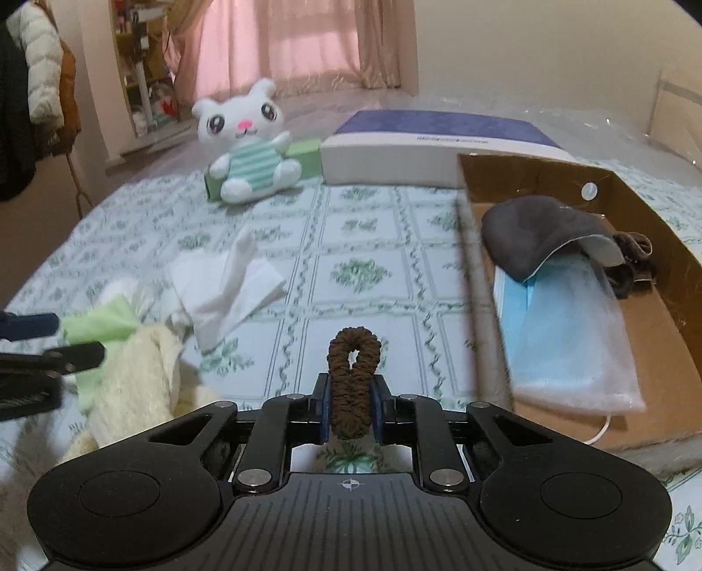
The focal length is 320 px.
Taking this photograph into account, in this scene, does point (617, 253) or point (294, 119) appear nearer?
point (617, 253)

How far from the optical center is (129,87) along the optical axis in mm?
1172

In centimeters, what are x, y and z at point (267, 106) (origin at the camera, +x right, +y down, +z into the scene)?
(-11.1, -26.9, 38.2)

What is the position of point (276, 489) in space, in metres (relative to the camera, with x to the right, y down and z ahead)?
(-0.014, 0.035, 0.055)

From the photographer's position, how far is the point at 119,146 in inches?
48.49

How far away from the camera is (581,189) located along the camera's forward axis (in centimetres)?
31.7

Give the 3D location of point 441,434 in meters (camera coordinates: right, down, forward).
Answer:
(0.023, 0.032, 0.075)

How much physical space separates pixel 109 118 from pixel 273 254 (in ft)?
5.283

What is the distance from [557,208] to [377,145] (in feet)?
0.796

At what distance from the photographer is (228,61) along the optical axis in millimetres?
1500

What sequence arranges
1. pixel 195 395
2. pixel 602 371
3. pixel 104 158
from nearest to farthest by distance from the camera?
1. pixel 602 371
2. pixel 195 395
3. pixel 104 158

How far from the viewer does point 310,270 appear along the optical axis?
293mm

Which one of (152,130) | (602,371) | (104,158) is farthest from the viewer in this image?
(152,130)

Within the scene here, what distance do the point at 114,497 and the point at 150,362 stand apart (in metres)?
0.125

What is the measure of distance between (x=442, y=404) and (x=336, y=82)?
77.68 inches

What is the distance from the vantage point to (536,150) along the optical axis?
354mm

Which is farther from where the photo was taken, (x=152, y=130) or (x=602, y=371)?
(x=152, y=130)

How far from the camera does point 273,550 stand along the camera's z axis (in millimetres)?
39

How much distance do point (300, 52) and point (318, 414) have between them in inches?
80.63

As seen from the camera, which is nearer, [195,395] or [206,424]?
[206,424]

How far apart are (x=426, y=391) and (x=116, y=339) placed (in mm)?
231

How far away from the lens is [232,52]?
1.460 meters

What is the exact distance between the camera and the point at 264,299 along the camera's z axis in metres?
0.261
